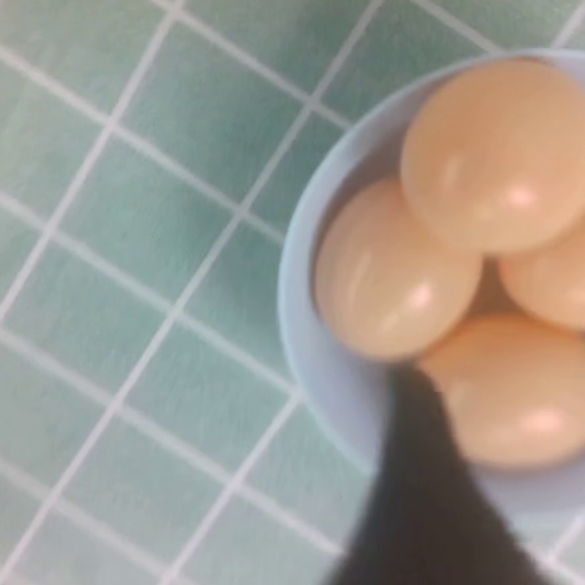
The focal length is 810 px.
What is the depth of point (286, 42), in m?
0.23
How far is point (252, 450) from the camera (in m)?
0.27
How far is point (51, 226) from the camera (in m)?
0.26
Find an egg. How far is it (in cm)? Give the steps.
Position in the image: (502, 158)
Opposite edges: (436, 92), (575, 220)
Apparent span = sqrt((575 - 436)**2 + (220 - 92)**2) = 189 px
Real span ~ 4.2 cm
Distance = focal length * real span / apparent span = 810 * 4.2 / 189 = 18.0 cm
